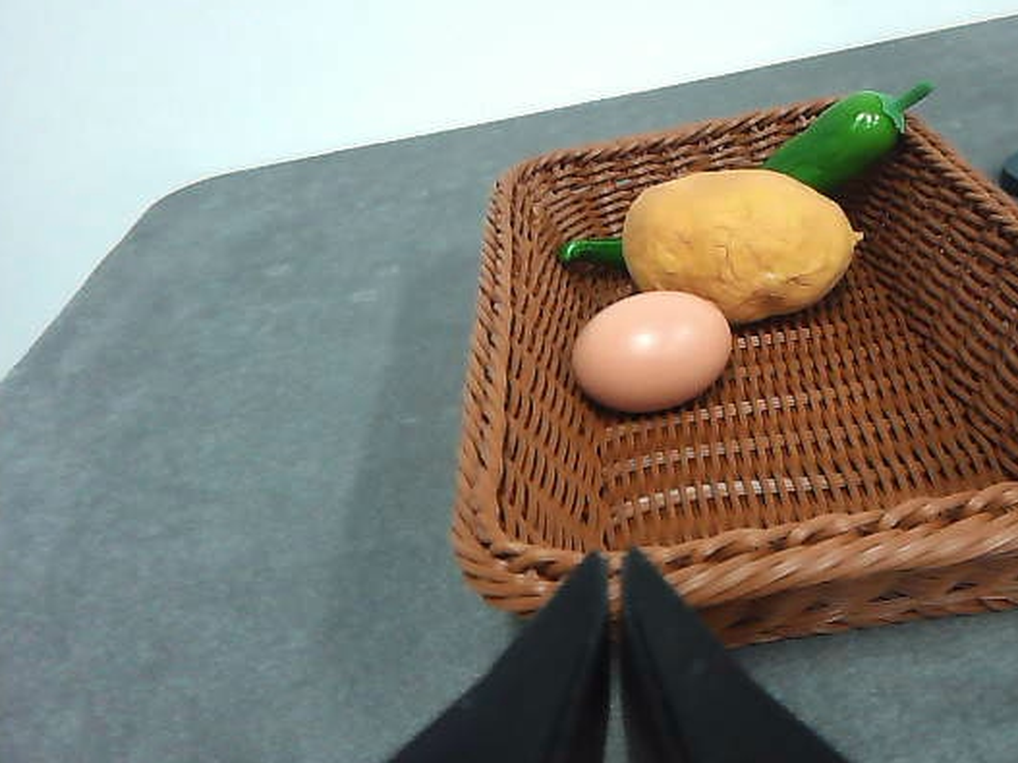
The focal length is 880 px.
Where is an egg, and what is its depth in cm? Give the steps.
Position in the image: (653, 346)
Edges: (575, 376), (727, 325)
Size in pixels = √((727 - 575)² + (376 - 325)²) = 160 px
Physical size ≈ 5.8 cm
Depth = focal length × physical size / size in pixels = 880 × 5.8 / 160 = 31.9 cm
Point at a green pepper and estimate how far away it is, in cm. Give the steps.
Position in the image: (860, 128)
Edges: (832, 107), (874, 160)
Size in pixels = √((874 - 832)² + (160 - 107)²) = 68 px
Physical size ≈ 3.0 cm
Depth = focal length × physical size / size in pixels = 880 × 3.0 / 68 = 38.8 cm
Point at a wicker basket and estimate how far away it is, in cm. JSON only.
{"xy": [916, 447], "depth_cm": 29.3}
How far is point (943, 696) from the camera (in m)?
0.228
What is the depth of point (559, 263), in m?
0.404
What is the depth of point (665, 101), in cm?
68.0
